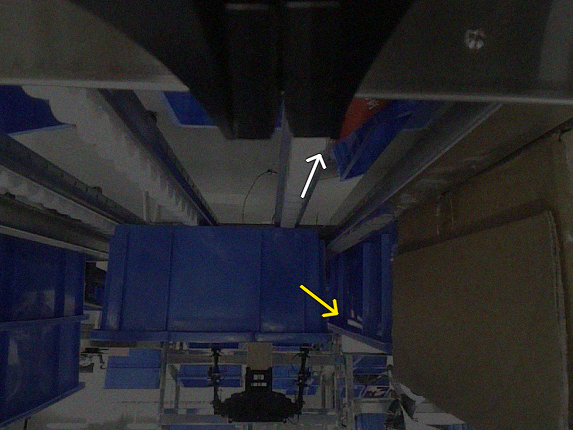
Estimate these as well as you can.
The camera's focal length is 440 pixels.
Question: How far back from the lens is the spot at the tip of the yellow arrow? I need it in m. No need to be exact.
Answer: That's 0.95 metres.

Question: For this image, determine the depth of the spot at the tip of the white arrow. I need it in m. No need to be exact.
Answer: 0.34 metres, roughly.

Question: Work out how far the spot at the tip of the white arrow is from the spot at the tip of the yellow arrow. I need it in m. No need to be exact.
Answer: About 0.66 metres, straight-line.

